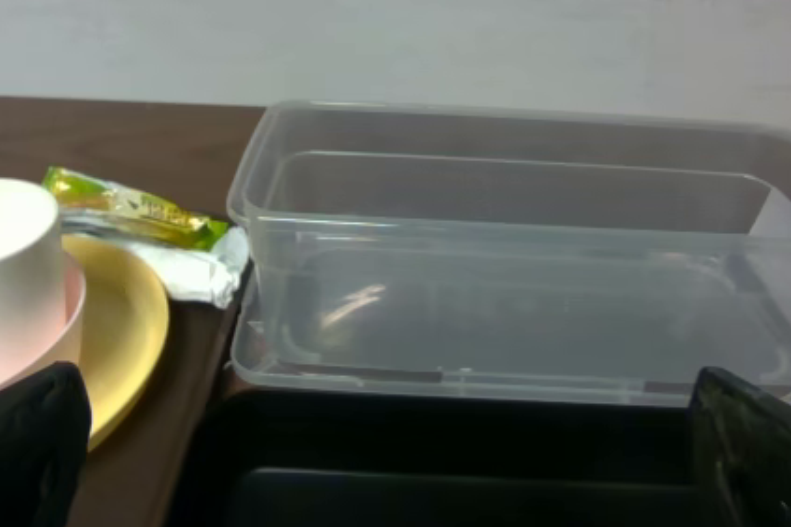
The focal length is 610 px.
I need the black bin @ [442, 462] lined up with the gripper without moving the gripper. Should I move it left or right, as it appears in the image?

left

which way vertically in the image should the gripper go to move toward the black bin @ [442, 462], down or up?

down

